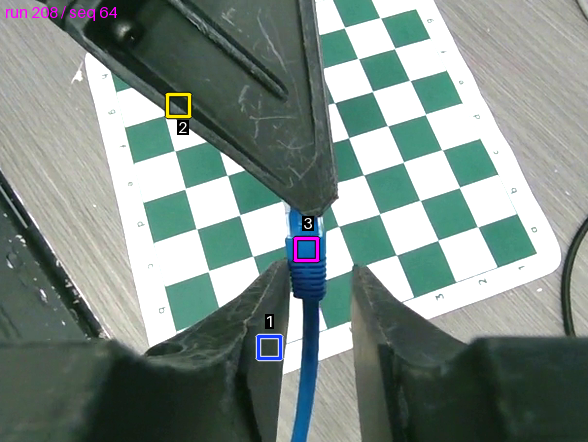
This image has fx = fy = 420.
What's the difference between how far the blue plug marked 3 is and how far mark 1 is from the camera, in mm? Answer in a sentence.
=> Depth-wise, the blue plug marked 3 exceeds mark 1 by 42 millimetres.
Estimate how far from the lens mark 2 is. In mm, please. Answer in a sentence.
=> The scene depth at mark 2 is 118 millimetres.
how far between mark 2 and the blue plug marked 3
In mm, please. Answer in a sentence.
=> The distance separating mark 2 and the blue plug marked 3 is roughly 58 millimetres.
